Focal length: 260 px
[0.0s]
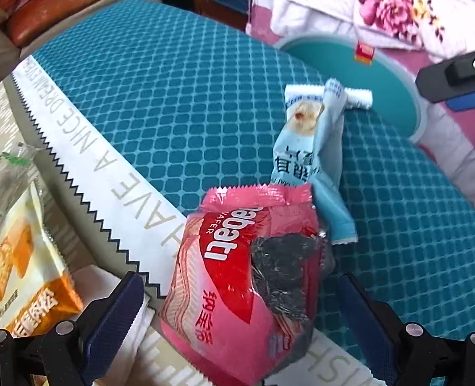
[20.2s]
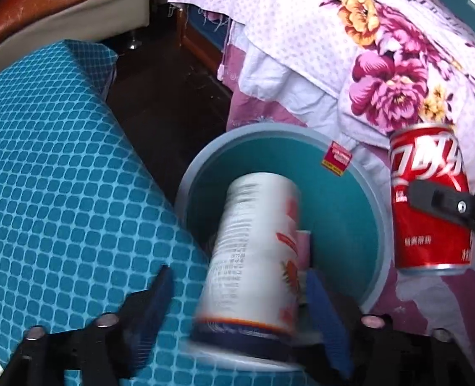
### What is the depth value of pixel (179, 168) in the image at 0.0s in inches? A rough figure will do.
7 inches

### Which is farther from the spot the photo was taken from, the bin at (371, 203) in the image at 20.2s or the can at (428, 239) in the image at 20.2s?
the bin

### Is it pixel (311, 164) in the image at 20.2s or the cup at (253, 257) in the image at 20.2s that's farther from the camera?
pixel (311, 164) in the image at 20.2s

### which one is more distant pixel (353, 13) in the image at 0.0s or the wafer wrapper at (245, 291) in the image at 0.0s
pixel (353, 13) in the image at 0.0s

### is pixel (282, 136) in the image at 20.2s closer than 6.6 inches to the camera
no

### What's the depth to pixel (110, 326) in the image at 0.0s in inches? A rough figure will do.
3 inches

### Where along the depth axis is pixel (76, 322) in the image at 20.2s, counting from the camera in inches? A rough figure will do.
5 inches

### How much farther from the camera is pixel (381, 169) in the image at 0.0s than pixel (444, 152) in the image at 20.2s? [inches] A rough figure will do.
2 inches

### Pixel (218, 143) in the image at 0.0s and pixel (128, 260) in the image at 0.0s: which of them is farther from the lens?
pixel (218, 143) in the image at 0.0s

